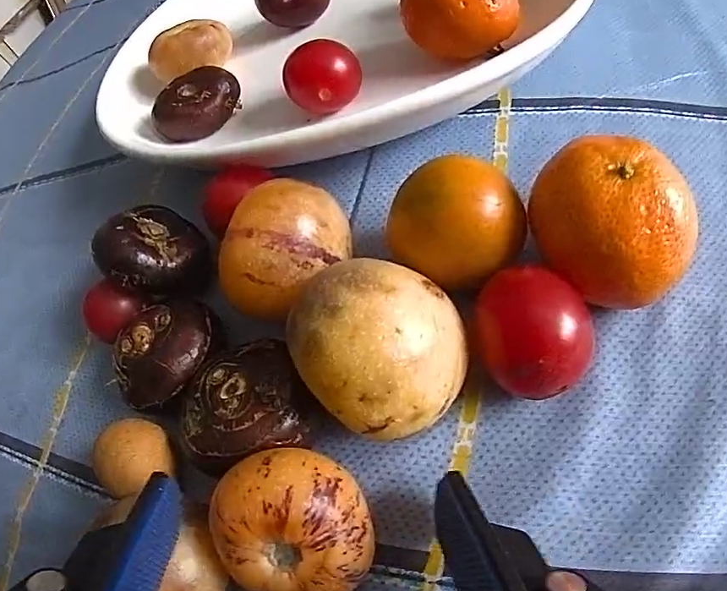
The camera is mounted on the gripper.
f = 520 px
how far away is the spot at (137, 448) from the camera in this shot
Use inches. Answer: The spot at (137, 448) sits about 5.4 in away.
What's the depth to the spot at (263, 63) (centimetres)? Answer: The spot at (263, 63) sits about 24.5 cm away.
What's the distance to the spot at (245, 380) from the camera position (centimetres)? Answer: That's 13.6 cm.
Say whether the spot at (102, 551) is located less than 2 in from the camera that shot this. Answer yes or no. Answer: no
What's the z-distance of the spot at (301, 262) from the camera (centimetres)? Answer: It's roughly 13.5 cm from the lens.
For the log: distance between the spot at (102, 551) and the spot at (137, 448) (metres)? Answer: Just about 0.066 m.
